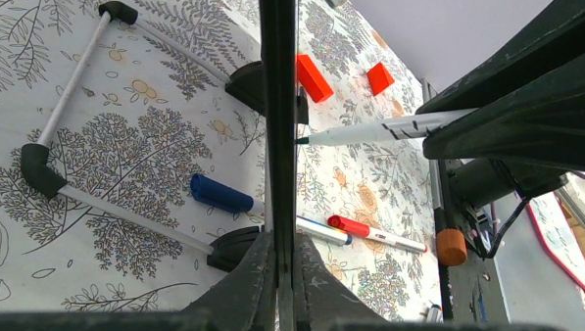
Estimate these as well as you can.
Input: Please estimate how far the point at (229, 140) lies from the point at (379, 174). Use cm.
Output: ~20.7 centimetres
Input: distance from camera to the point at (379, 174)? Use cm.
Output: ~45.3 centimetres
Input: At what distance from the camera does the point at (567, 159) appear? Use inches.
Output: ~7.1 inches
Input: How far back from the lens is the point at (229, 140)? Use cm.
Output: ~30.1 centimetres
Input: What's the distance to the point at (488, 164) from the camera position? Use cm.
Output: ~55.3 centimetres
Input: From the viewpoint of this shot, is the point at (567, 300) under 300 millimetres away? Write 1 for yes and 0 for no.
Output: 0
